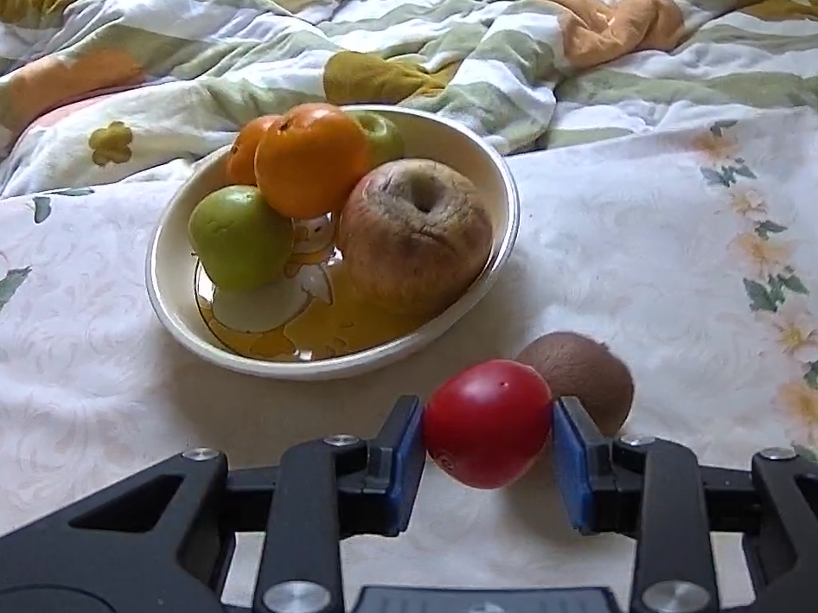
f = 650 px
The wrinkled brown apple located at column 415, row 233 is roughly 6.5 cm across.
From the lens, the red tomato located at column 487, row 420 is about 12.7 cm away.
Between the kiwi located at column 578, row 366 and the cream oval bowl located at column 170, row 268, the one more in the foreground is the kiwi.
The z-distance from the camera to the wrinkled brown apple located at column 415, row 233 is 26.6 cm.
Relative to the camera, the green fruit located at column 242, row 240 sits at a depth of 29.3 cm.
